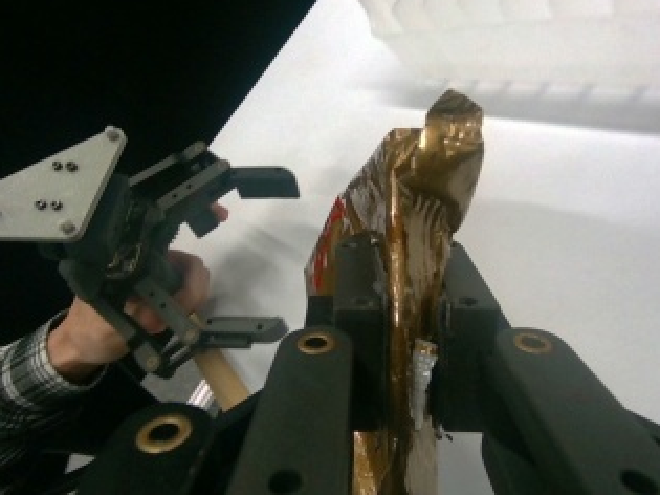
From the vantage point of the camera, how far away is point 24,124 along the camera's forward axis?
1.870 ft

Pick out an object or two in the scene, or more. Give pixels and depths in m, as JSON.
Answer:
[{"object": "packet", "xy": [426, 191], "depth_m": 0.091}, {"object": "tub", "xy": [583, 34], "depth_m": 0.194}]

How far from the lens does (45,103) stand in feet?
1.883

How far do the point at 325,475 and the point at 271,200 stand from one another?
338 mm

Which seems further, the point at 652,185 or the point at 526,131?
the point at 526,131

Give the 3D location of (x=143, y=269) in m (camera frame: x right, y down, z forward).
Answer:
(-0.102, 0.012, 0.256)

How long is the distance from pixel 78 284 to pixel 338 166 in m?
0.186

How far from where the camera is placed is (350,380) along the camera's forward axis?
66 mm

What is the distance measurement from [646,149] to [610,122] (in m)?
0.025

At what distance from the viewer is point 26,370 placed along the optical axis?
31.7 cm

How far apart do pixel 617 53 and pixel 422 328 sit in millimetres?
183

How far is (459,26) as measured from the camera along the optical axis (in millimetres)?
236

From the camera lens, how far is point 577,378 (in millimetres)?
64

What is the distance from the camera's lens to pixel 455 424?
3.21 inches

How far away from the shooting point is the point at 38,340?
31.8 cm

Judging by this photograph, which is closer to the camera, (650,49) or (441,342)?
(441,342)

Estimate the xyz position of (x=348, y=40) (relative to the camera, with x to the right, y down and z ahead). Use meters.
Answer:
(0.019, -0.195, 0.427)

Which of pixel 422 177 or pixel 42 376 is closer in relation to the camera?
pixel 422 177
